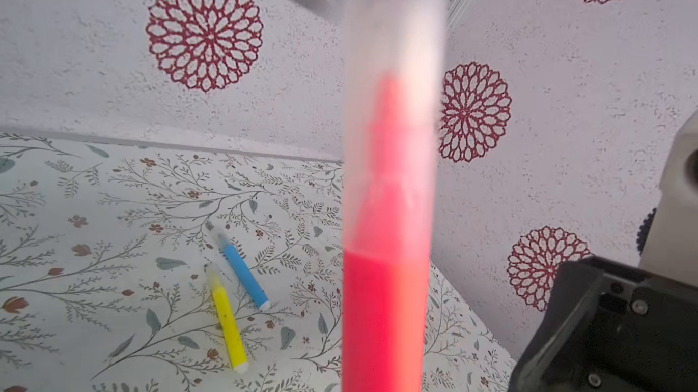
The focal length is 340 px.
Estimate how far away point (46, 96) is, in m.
0.438
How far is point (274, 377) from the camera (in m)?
0.383
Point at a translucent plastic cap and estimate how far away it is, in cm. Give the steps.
Pixel: (393, 81)
Edge pixels: (344, 120), (436, 122)
Apparent size = √((436 − 344)² + (122 − 120)²) = 92 px
Real size ≈ 1.4 cm
Depth = focal length × real size / apparent size = 340 × 1.4 / 92 = 5.2 cm
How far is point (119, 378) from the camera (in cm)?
30.0
